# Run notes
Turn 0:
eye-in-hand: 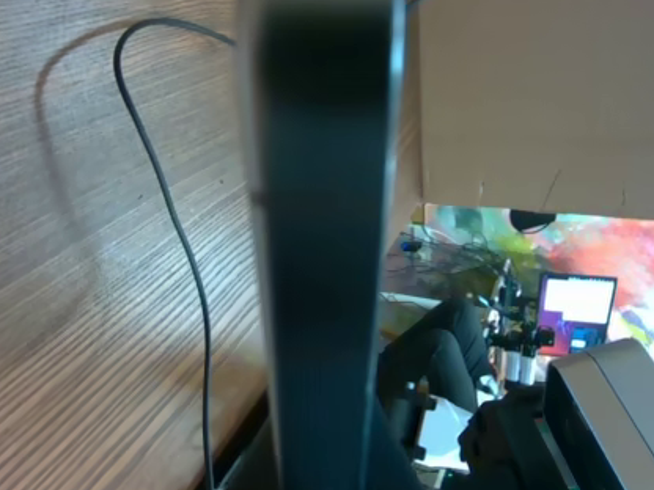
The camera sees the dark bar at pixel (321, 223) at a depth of four centimetres.
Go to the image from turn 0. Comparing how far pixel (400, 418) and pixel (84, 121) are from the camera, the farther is pixel (400, 418).
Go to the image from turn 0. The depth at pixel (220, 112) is forty-two centimetres.
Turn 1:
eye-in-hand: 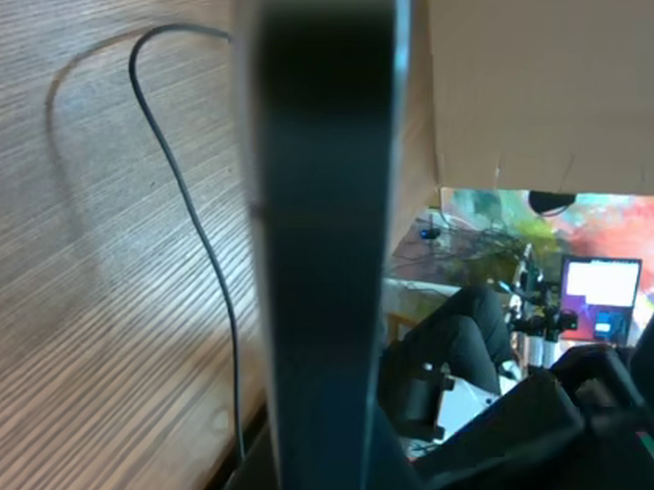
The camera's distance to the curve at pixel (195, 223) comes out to forty centimetres.
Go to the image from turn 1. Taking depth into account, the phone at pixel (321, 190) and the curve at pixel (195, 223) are thirty-eight centimetres apart.
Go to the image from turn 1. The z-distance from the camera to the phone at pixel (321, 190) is four centimetres.
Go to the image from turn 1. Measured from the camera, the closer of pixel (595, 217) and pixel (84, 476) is pixel (84, 476).
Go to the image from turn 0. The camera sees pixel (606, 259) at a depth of two hundred thirty-eight centimetres.
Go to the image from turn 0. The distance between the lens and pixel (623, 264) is two hundred thirty-six centimetres.
